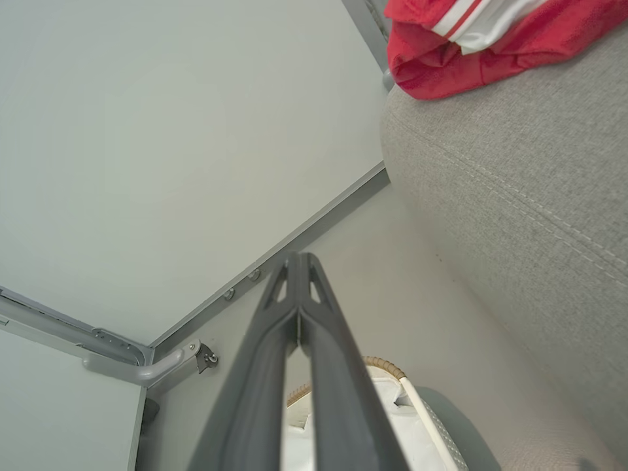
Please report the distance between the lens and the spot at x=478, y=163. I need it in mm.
255 mm or so.
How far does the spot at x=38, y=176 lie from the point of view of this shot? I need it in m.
0.635 m.
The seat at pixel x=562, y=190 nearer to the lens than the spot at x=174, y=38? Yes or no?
Yes
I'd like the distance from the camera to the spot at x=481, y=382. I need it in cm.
Somewhere near 43.1 cm.
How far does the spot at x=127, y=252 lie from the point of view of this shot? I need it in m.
Estimated at 0.786 m.
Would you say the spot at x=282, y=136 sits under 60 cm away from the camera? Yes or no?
No
